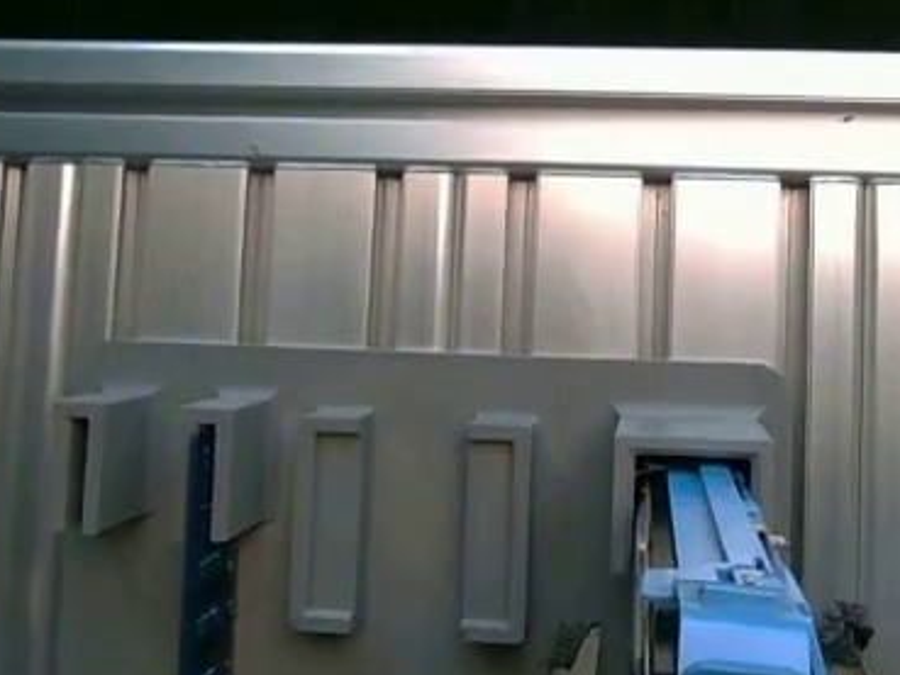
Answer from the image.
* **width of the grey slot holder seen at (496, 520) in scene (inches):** 0.7
